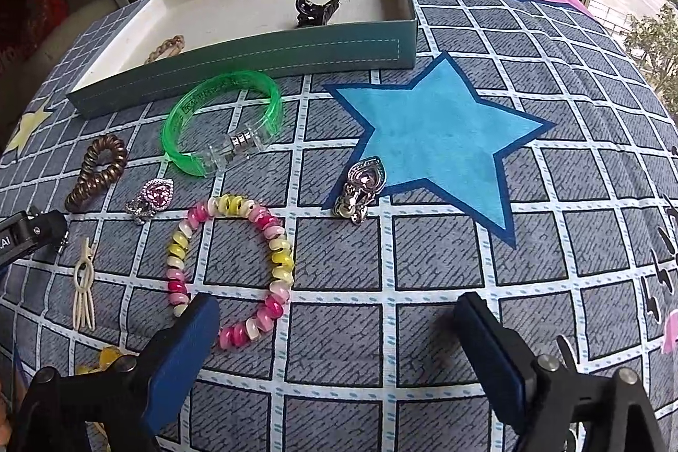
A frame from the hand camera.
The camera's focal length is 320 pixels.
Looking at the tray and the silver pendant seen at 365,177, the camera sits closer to the silver pendant.
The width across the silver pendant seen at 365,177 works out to 1.6 cm.
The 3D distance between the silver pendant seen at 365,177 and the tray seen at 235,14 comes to 22.8 cm.
